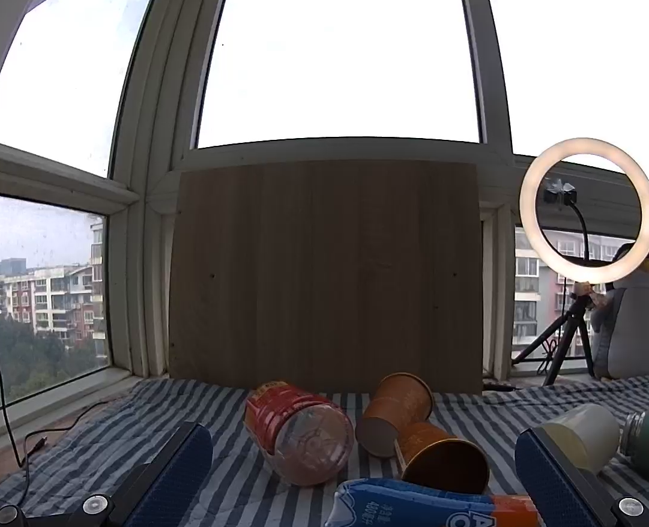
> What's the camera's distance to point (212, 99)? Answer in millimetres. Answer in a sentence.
In camera coordinates, point (212, 99) has a depth of 741 mm.
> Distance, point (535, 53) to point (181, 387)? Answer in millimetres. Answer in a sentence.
A string stretched from point (535, 53) to point (181, 387) would measure 1032 mm.
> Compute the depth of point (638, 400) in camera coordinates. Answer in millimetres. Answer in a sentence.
In camera coordinates, point (638, 400) has a depth of 396 mm.
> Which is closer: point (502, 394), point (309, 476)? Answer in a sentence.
Checking point (502, 394) against point (309, 476), the one with less depth is point (309, 476).
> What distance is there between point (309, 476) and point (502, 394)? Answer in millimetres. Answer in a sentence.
Measured point to point, point (309, 476) and point (502, 394) are 369 mm apart.
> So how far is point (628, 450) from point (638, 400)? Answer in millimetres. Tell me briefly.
Straight-line distance, point (628, 450) to point (638, 400): 252 mm.
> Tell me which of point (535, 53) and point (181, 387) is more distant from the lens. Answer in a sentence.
Given point (535, 53) and point (181, 387), the farther one from the lens is point (535, 53).
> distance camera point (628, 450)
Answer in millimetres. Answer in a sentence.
Point (628, 450) sits 237 mm from the camera.
